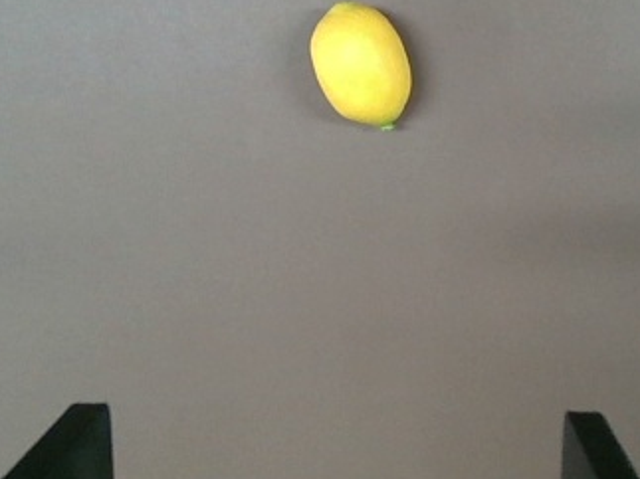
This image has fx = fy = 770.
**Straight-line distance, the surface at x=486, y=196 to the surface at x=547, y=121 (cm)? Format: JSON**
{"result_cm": 7.2}

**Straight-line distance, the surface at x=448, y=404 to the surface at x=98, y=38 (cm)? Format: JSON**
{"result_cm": 38.6}

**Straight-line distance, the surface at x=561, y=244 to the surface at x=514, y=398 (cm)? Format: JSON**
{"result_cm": 12.8}

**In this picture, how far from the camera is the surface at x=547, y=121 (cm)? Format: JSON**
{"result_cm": 54.5}

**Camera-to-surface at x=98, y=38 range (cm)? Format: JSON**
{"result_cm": 57.3}

